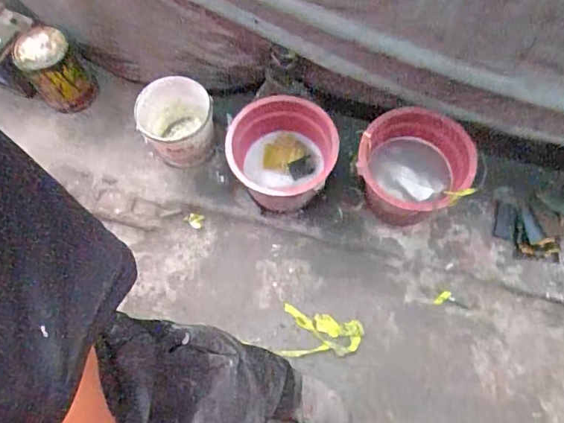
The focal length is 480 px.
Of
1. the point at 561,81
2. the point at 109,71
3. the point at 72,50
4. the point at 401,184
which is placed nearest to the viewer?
the point at 561,81

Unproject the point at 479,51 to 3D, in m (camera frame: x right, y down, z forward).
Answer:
(0.459, -0.373, 1.116)

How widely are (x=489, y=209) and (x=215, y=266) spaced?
82.6cm

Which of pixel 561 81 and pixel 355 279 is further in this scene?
pixel 355 279

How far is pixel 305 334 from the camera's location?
1.349 metres

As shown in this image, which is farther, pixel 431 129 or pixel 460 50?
pixel 431 129

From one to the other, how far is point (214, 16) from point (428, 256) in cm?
88.6

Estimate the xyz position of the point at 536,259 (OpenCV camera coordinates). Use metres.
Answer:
(0.716, 0.135, 1.351)

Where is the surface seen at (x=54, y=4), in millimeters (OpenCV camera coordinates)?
(-631, -576, 1350)

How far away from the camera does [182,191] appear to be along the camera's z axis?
60.15 inches

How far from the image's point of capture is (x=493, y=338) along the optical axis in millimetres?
1342

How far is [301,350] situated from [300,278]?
0.207 m

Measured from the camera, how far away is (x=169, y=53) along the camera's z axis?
1477mm

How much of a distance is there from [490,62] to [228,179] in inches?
30.72

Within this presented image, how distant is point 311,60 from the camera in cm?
131.3

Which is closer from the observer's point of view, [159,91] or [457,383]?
[457,383]

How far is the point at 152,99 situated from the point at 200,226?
43.8 cm

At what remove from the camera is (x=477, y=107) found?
50.50 inches

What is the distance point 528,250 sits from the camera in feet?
4.461

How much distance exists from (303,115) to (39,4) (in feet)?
2.668

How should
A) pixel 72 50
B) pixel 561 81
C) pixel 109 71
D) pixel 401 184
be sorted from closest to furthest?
pixel 561 81 < pixel 401 184 < pixel 72 50 < pixel 109 71

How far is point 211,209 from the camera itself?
1512 mm

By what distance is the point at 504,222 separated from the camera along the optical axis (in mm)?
1389
